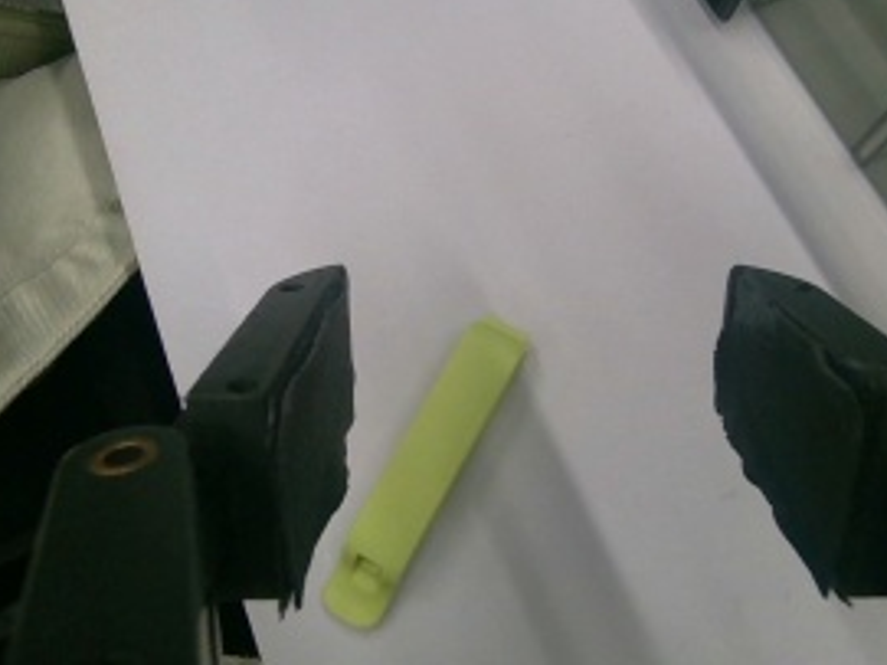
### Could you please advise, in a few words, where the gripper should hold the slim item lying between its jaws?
Across its narrow middle

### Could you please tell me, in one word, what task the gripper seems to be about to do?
Grasping

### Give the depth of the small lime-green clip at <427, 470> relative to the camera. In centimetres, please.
Depth: 14.1 cm.

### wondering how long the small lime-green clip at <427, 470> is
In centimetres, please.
Around 6.8 cm long.

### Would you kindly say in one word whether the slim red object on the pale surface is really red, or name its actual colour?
Green

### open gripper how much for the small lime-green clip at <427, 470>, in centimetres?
Something like 1.3 cm.

